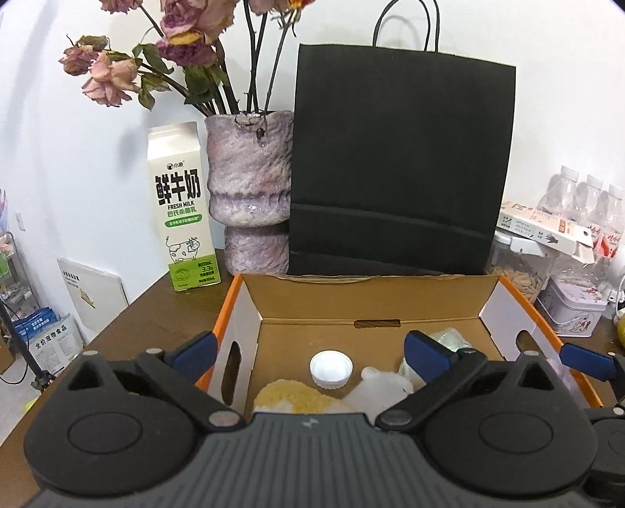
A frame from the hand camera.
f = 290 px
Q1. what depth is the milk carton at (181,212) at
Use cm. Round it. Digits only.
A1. 36

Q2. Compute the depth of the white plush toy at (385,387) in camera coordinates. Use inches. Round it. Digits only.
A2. 8

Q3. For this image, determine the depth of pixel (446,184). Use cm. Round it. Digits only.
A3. 30

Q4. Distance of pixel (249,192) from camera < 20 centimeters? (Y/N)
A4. N

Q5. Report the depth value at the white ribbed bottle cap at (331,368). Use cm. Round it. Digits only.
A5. 27

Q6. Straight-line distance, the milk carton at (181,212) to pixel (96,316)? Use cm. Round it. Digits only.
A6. 85

